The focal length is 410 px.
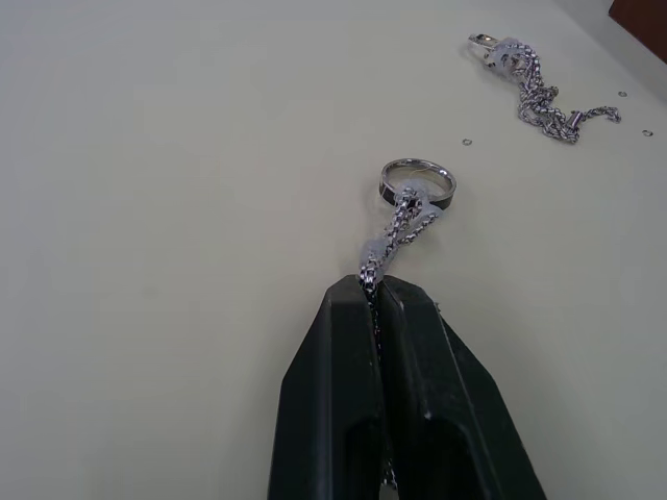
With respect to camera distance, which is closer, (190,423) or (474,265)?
(190,423)

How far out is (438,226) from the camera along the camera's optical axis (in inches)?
4.77

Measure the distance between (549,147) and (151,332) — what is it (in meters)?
0.142

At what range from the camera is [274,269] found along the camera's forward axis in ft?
0.364

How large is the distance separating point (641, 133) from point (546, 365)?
0.109 m

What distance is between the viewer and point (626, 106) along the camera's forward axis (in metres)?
0.160

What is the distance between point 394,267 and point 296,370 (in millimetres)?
51

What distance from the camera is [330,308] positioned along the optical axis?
0.262 ft

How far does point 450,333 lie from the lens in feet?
0.242

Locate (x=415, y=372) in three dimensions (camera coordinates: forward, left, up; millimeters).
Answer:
(63, -13, -19)

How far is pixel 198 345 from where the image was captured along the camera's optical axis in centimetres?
9.8

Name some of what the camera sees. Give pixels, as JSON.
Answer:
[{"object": "chain", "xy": [408, 214]}]

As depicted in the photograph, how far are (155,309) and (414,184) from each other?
0.081m

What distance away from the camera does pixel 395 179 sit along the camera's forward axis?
0.427 feet

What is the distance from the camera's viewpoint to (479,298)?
0.107 m

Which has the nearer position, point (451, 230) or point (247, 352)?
point (247, 352)

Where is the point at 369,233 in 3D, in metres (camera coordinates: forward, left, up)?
(0.119, -0.011, 0.005)

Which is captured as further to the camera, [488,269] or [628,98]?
[628,98]
